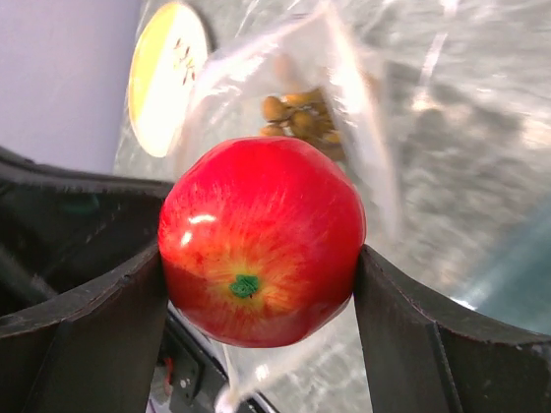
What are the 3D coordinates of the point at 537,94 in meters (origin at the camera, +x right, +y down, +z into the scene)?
(0.169, -0.072, 0.246)

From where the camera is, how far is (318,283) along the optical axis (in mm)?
120

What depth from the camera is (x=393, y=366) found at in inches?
3.80

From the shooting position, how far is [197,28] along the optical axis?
0.486 metres

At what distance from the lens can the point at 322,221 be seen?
0.394ft

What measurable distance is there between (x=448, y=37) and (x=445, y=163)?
3.68 inches

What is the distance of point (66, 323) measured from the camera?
0.239 ft

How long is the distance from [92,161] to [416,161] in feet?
1.928

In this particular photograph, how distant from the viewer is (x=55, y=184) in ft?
0.556

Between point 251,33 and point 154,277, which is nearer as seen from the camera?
point 154,277

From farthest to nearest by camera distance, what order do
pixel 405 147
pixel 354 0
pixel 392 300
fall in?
pixel 354 0 → pixel 405 147 → pixel 392 300

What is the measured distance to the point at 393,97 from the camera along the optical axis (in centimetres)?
31.5

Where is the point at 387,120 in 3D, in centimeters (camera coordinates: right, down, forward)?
(9.3, -7.1, 32.0)

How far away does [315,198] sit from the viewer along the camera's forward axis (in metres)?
0.121

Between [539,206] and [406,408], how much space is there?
8.59 inches

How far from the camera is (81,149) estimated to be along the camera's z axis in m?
0.669

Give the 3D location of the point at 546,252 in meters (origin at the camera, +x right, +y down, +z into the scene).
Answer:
(0.173, 0.029, 0.245)

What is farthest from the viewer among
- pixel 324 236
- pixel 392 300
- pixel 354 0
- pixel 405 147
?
pixel 354 0

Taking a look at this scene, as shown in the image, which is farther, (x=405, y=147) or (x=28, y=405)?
(x=405, y=147)

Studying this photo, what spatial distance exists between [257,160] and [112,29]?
2.049 ft

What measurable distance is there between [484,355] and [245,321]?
80mm

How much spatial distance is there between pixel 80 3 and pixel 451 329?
693 mm

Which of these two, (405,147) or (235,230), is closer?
(235,230)
